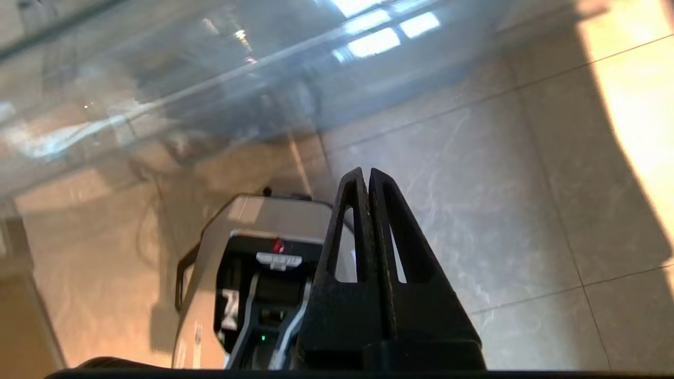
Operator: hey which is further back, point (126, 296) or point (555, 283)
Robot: Point (126, 296).
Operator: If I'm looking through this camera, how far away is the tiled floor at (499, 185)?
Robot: About 1.027 m.
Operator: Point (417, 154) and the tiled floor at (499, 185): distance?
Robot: About 0.264 m.
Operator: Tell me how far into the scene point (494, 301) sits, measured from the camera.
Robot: About 1.044 m.
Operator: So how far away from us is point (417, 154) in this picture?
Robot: About 1.067 m.
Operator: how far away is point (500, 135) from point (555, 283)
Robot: About 0.476 m.
